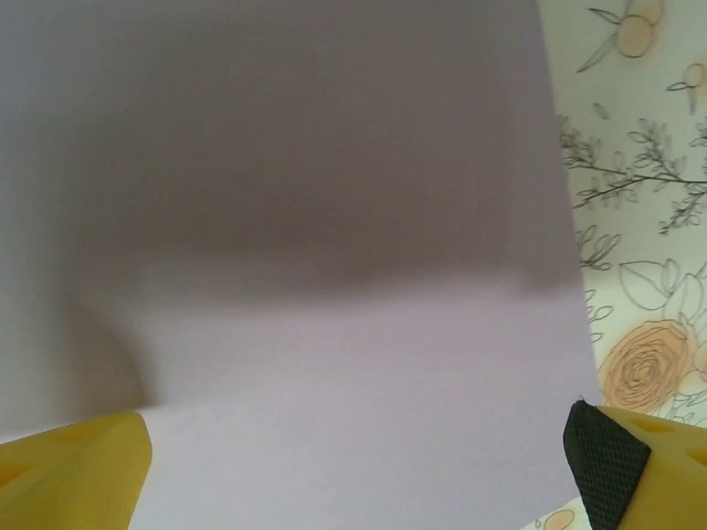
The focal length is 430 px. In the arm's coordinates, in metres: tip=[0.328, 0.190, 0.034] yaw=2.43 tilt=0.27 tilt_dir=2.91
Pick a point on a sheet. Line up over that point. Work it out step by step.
Sheet: pixel (333, 276)
Spot straight below the gripper: (341, 375)
Gap right in the image ~ -0.001 m
Gap up in the image ~ 0.028 m
Image right, in the arm's axes = (cos(yaw), sin(yaw)) = (cos(2.43), sin(2.43)) = (-0.757, 0.653)
Image up, in the arm's axes = (-sin(yaw), cos(yaw)) = (-0.653, -0.757)
Move = gap right * image right + gap up * image up = -0.001 * (-0.757, 0.653) + 0.028 * (-0.653, -0.757) = (-0.018, -0.022) m
New position = tip + move = (0.328, 0.190) + (-0.018, -0.022) = (0.310, 0.168) m
Distance to move = sqrt((-0.018)**2 + (-0.022)**2) = 0.028 m
Lined up to begin with (within 0.02 m)? 0.028 >= 0.02, so no
